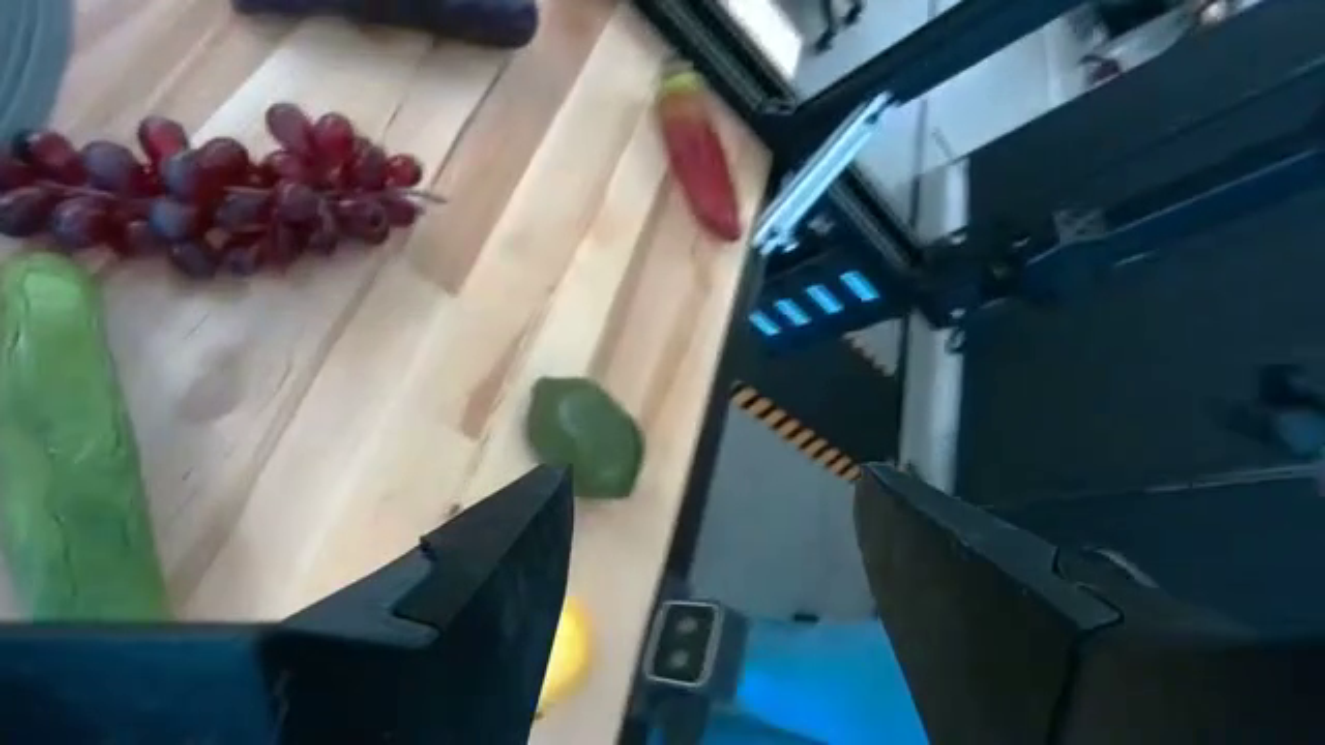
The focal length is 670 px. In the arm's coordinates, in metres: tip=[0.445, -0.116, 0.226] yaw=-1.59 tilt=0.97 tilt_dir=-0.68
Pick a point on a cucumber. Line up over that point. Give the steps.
Cucumber: at (75, 524)
Where the gripper would land: (313, 578)
Gap right in the image ~ -0.080 m
Gap up in the image ~ 0.010 m
Image right, in the arm's axes = (cos(yaw), sin(yaw)) = (cos(-1.59), sin(-1.59)) = (-0.019, -1.000)
Image up, in the arm's axes = (-sin(yaw), cos(yaw)) = (1.000, -0.019)
Move = gap right * image right + gap up * image up = -0.080 * (-0.019, -1.000) + 0.010 * (1.000, -0.019) = (0.012, 0.080) m
Target = tip + move = (0.445, -0.116) + (0.012, 0.080) = (0.457, -0.036) m
Length of the move = sqrt(0.012**2 + 0.080**2) = 0.081 m
Lined up already (within 0.02 m)? 0.081 >= 0.02, so no
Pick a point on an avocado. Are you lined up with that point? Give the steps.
Avocado: at (582, 431)
Where the gripper would land: (313, 578)
Gap right in the image ~ 0.102 m
Gap up in the image ~ 0.073 m
Image right, in the arm's axes = (cos(yaw), sin(yaw)) = (cos(-1.59), sin(-1.59)) = (-0.019, -1.000)
Image up, in the arm's axes = (-sin(yaw), cos(yaw)) = (1.000, -0.019)
Move = gap right * image right + gap up * image up = 0.102 * (-0.019, -1.000) + 0.073 * (1.000, -0.019) = (0.071, -0.103) m
Target = tip + move = (0.445, -0.116) + (0.071, -0.103) = (0.516, -0.219) m
Length of the move = sqrt(0.071**2 + (-0.103)**2) = 0.125 m
Lined up (within 0.02 m)? 0.125 >= 0.02, so no
